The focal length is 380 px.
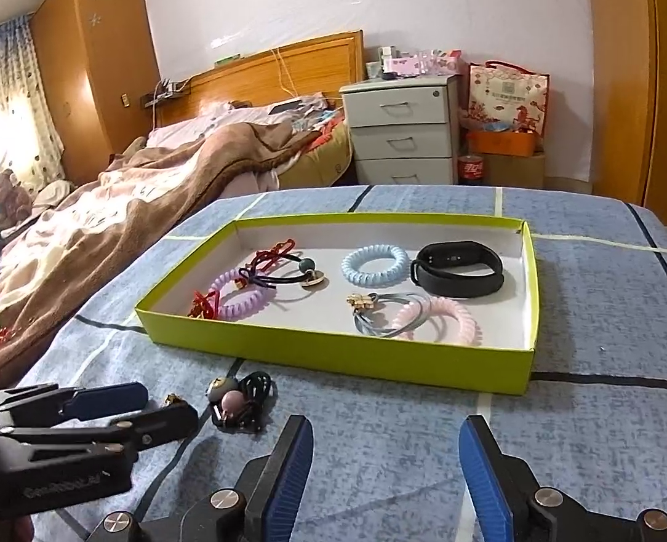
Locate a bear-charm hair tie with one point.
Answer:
(239,395)

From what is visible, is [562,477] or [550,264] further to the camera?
[550,264]

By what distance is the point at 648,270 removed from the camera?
23.0 centimetres

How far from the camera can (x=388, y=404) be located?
0.19 meters

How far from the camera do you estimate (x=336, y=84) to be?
166.3 centimetres

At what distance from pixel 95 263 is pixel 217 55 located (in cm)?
181.7

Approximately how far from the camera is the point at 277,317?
10.58 inches

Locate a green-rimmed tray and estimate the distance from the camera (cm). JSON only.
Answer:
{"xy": [337, 358], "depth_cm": 20.2}

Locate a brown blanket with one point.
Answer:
(140, 195)

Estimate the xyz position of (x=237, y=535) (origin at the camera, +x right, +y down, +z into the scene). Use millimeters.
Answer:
(-23, 54, 64)

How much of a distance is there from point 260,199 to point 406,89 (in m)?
0.96

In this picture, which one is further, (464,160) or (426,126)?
(464,160)

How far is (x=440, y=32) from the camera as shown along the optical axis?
57.03 inches

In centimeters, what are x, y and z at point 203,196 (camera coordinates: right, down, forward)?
(-29.6, -17.5, 82.2)

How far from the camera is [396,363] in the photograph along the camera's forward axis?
18.8 cm

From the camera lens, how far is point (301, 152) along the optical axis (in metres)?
1.24

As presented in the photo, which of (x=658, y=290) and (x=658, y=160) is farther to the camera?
(x=658, y=160)

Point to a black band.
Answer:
(457, 269)

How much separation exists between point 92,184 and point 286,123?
1103 mm

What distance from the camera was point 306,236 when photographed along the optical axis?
0.35 metres

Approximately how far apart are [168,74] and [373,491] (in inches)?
107.15
